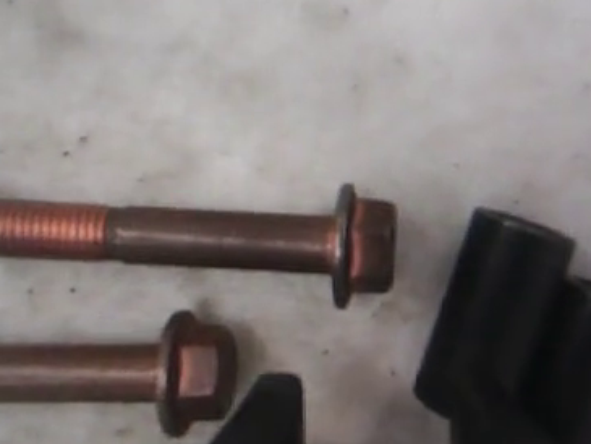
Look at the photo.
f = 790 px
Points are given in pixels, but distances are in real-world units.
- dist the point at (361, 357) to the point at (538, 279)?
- Approx. 3.7 cm.
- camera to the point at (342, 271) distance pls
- Approx. 12.6 cm.
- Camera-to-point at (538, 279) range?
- Approx. 12.4 cm.
